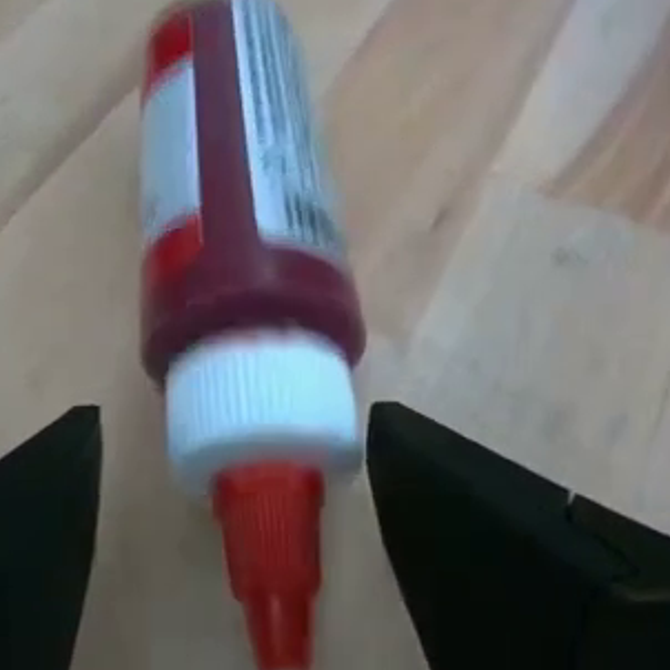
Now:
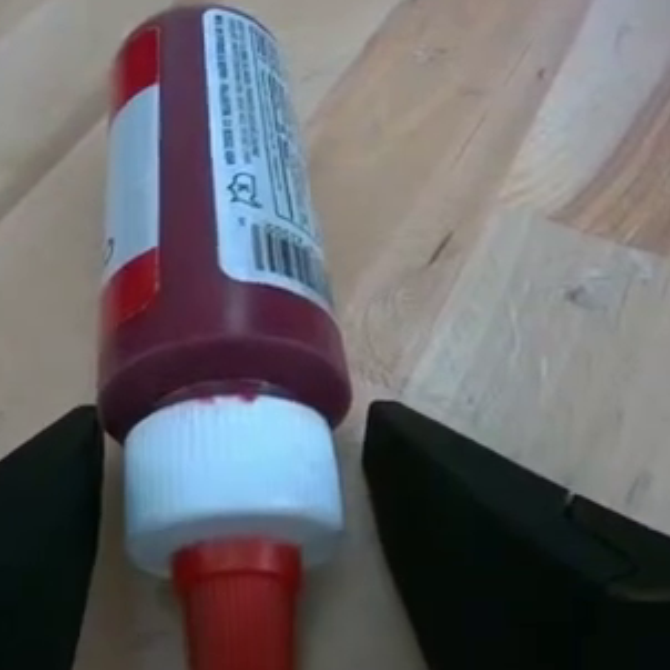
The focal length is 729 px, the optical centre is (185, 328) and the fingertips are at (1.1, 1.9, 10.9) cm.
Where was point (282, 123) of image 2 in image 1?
[301, 103]
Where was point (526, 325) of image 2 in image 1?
[518, 283]
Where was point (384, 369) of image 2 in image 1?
[392, 323]
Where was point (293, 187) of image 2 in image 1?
[315, 158]
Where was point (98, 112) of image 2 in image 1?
[116, 98]
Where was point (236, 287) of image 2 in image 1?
[269, 243]
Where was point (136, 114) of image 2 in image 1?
[171, 94]
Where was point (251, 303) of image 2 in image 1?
[282, 258]
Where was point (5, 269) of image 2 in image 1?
[37, 242]
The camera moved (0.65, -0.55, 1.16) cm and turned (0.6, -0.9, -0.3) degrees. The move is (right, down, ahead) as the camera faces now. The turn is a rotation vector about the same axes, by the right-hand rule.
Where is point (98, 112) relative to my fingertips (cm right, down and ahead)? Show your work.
Same point in image 1: (116, 98)
Lens distortion: small
Corrected for the turn = (116, 98) rotated by (-0.6, 0.9, 0.3) degrees = (129, 106)
Shift in x = 129 - 98 = 31 px
Pixels from centre = 129 - 185 = -56 px
Depth = (focal length * move right - pixels from centre * move ahead) / shift = (729 * 0.65 - (-56) * 1.16) / 31 = (473.85 - (-64.96)) / 31 = 538.81 / 31 = 17.4 cm
Right of the camera = (x - centre x) * depth / focal length = (98 - 185) * 17.4 / 729 = -2.1 cm
Down from the camera = (y - centre y) * depth / focal length = (112 - 328) * 17.4 / 729 = -5.2 cm
From the fingertips = (right, down, depth) - fingertips = (-2.1, -5.2, 17.4) - (1.1, 1.9, 10.9) = (-3.2, -7.1, 6.5) cm
Between the fingers? no
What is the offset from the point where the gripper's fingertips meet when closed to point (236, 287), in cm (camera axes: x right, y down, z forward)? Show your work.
Same point in image 1: (269, 243)
Lens distortion: small
Corrected for the turn = (269, 243) rotated by (-0.6, 0.9, 0.3) degrees = (281, 251)
Shift in x = 281 - 236 = 45 px
Pixels from centre = 281 - 185 = 96 px
Depth = (focal length * move right - pixels from centre * move ahead) / shift = (729 * 0.65 - 96 * 1.16) / 45 = (473.85 - 111.36) / 45 = 362.49 / 45 = 8.1 cm
Right of the camera = (x - centre x) * depth / focal length = (236 - 185) * 8.1 / 729 = 0.6 cm
Down from the camera = (y - centre y) * depth / focal length = (287 - 328) * 8.1 / 729 = -0.5 cm
From the fingertips = (right, down, depth) - fingertips = (0.6, -0.5, 8.1) - (1.1, 1.9, 10.9) = (-0.5, -2.4, -2.8) cm
Between the fingers? no
